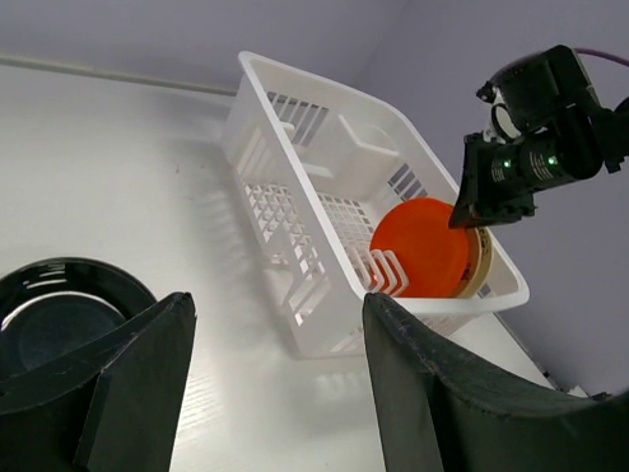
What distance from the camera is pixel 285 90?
0.717 metres

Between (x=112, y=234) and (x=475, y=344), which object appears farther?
(x=475, y=344)

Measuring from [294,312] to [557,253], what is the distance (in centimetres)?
50.9

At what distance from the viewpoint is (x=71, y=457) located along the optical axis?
0.230 ft

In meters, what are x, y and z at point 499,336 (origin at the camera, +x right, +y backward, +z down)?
(0.297, -0.807, 0.162)

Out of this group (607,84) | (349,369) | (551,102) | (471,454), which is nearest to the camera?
(471,454)

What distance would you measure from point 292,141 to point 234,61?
0.185m

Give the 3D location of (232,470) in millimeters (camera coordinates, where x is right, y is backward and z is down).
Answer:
(-70, -416, 200)

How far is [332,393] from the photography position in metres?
0.534

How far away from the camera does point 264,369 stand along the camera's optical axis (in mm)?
506

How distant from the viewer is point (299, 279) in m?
0.521

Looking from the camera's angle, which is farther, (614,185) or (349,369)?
(614,185)

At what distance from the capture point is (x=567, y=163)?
44.4cm

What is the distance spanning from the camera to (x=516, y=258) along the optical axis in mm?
871

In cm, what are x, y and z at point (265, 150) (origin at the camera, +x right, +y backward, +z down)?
(-6.5, -65.3, -11.1)

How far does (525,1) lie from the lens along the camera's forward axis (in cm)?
82.3

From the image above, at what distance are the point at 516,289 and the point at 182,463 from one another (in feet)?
1.403

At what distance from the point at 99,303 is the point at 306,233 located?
21.6 cm

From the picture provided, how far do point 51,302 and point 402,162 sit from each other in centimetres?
55.9

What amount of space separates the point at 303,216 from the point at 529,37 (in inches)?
22.28

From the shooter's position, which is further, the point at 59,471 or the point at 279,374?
the point at 279,374

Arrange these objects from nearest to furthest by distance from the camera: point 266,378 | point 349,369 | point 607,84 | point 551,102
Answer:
point 551,102
point 266,378
point 349,369
point 607,84

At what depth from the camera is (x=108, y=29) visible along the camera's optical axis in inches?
27.12
